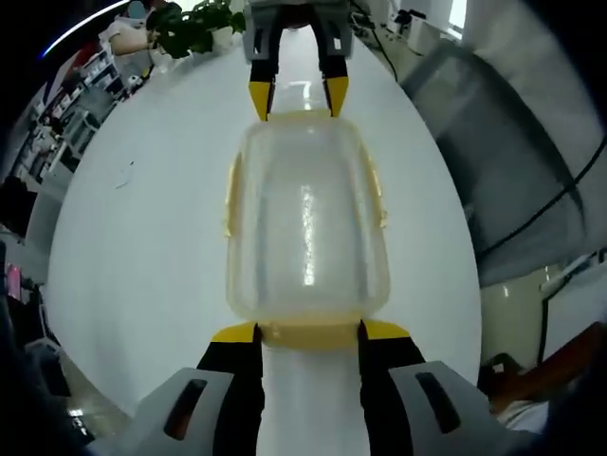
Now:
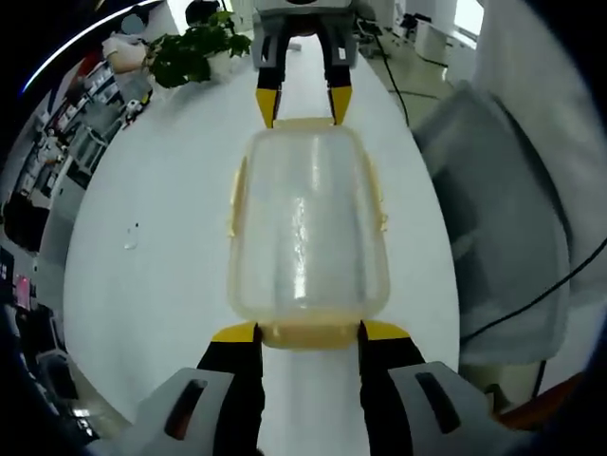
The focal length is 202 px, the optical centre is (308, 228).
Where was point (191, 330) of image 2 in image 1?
[170, 246]
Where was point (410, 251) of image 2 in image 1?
[405, 160]
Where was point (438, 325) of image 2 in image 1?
[448, 233]
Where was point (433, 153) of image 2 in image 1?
[419, 99]
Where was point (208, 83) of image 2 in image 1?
[210, 54]
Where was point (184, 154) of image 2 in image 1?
[186, 103]
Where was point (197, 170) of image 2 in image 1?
[199, 111]
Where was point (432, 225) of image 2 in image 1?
[424, 145]
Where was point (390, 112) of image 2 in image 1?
[378, 71]
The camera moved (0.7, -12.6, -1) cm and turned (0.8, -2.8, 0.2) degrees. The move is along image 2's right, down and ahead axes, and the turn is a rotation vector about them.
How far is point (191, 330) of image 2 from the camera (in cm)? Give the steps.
Same point in image 1: (170, 246)
Lens distortion: too large to triangulate
Estimated depth ≈ 23.9 cm
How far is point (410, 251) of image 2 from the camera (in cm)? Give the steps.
Same point in image 1: (405, 160)
Lens distortion: too large to triangulate
Estimated depth ≈ 25.8 cm
